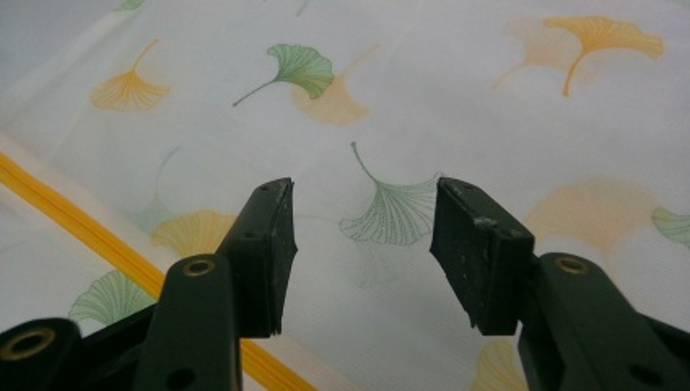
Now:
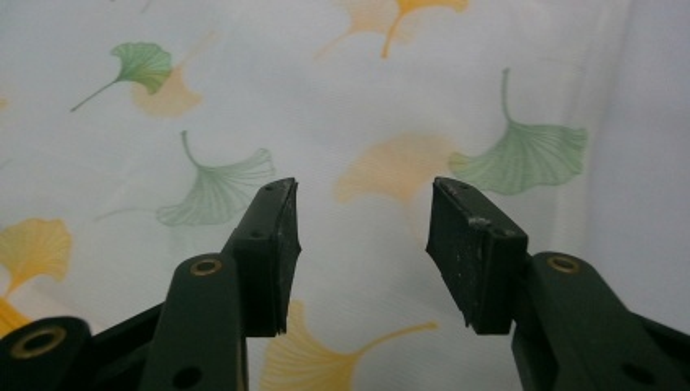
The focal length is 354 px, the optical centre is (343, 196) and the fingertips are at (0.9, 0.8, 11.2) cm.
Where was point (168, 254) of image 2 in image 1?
[358, 268]
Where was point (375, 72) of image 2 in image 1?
[556, 109]
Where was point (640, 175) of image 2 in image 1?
out of view
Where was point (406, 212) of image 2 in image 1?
[605, 260]
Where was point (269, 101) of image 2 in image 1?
[443, 124]
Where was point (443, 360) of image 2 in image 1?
out of view
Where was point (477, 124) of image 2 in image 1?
[683, 180]
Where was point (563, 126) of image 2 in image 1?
out of view
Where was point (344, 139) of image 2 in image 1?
[528, 175]
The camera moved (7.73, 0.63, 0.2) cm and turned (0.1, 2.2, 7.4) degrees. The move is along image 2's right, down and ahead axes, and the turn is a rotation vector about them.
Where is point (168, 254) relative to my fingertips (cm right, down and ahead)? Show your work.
Match in image 1: (358, 268)
Lens distortion: small
Corrected for the turn = (358, 268) rotated by (-0.1, -2.2, -7.4) degrees = (354, 267)
Shift in x = 354 − 168 = 186 px
Pixels from centre = 354 − 343 = 11 px
Depth = (focal length × move right − pixels from centre × move ahead) ÷ shift = (354 × 7.73 − 11 × 0.2) ÷ 186 = (2736.42 − 2.2) ÷ 186 = 2734.22 ÷ 186 = 14.7 cm
Right of the camera = (x − centre x) × depth ÷ focal length = (168 − 343) × 14.7 ÷ 354 = -7.3 cm
Down from the camera = (y − centre y) × depth ÷ focal length = (254 − 196) × 14.7 ÷ 354 = 2.4 cm
Offset = (right, down, depth) − fingertips = (-7.3, 2.4, 14.7) − (0.9, 0.8, 11.2) = (-8.2, 1.6, 3.5) cm
Would the fingertips close on that exact spot? no
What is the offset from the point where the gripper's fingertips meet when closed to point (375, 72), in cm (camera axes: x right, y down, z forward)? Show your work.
Match in image 1: (556, 109)
Lens distortion: small
Corrected for the turn = (556, 109) rotated by (-0.1, -2.2, -7.4) degrees = (525, 86)
Shift in x = 525 − 375 = 150 px
Pixels from centre = 525 − 343 = 182 px
Depth = (focal length × move right − pixels from centre × move ahead) ÷ shift = (354 × 7.73 − 182 × 0.2) ÷ 150 = (2736.42 − 36.4) ÷ 150 = 2700.02 ÷ 150 = 18.0 cm
Right of the camera = (x − centre x) × depth ÷ focal length = (375 − 343) × 18.0 ÷ 354 = 1.6 cm
Down from the camera = (y − centre y) × depth ÷ focal length = (72 − 196) × 18.0 ÷ 354 = -6.3 cm
Offset = (right, down, depth) − fingertips = (1.6, -6.3, 18.0) − (0.9, 0.8, 11.2) = (0.7, -7.1, 6.8) cm
Would the fingertips close on that exact spot? no
